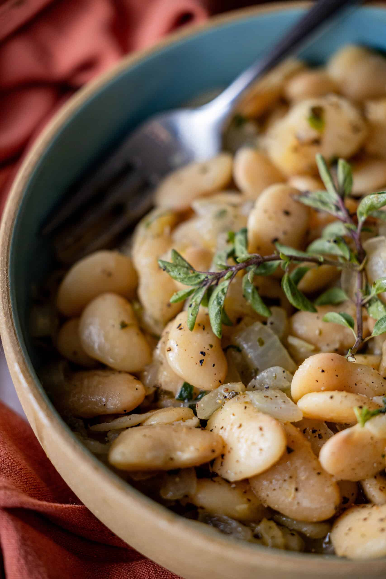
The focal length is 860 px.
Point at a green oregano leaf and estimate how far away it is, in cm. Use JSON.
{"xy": [217, 307], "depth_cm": 18.4}
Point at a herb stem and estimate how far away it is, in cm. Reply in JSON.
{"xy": [358, 314], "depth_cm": 18.7}
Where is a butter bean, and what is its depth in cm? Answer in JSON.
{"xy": [164, 447], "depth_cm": 17.1}
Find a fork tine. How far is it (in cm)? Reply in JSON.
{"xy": [90, 187], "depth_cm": 24.8}
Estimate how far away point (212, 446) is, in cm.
17.3
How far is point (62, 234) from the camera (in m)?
0.24
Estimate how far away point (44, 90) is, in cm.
27.0
